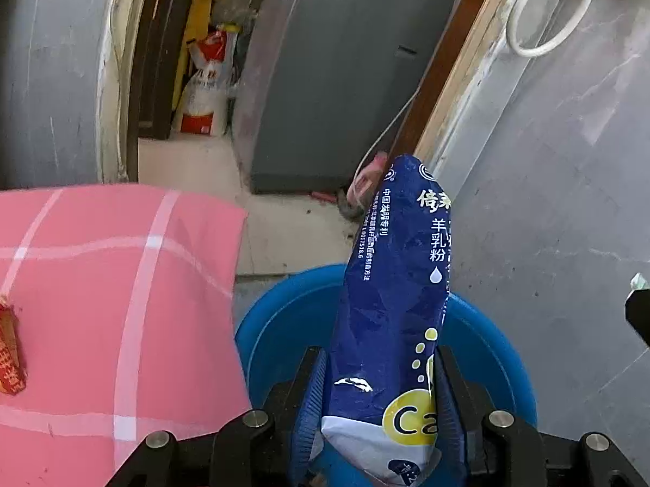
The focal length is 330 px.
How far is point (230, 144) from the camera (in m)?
1.268
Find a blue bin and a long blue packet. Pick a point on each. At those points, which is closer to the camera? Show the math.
Blue bin: pixel (292, 317), depth ≈ 31.2 cm
Long blue packet: pixel (380, 412), depth ≈ 10.4 cm
Depths: 10.4 < 31.2
Answer: long blue packet
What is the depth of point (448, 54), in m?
0.657
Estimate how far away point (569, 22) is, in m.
0.457
